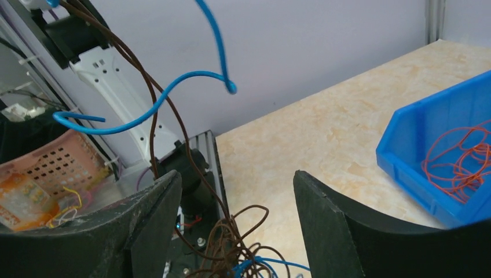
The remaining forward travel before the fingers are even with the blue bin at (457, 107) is 7.4 in.
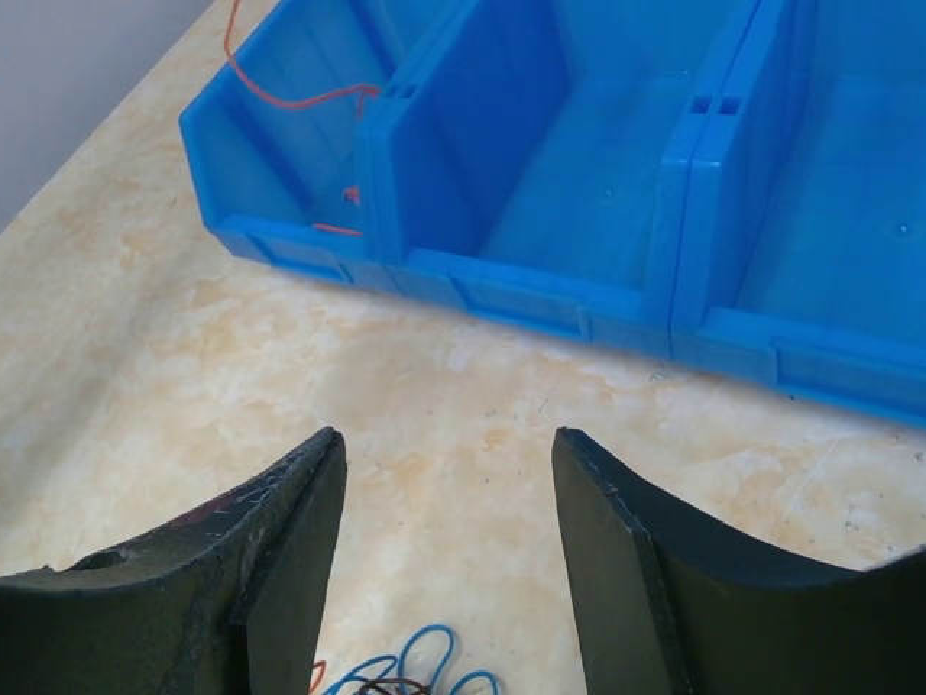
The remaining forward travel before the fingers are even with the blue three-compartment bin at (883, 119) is 9.3 in.
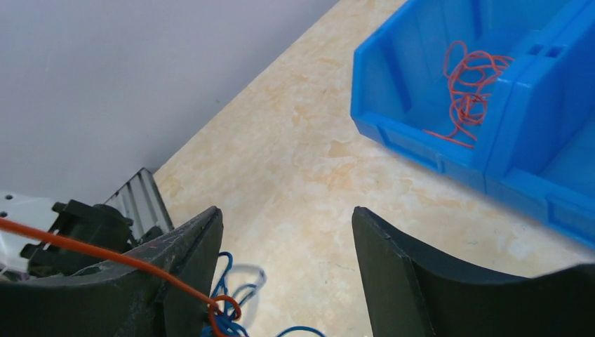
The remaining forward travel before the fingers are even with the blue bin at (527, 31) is 10.5 in.
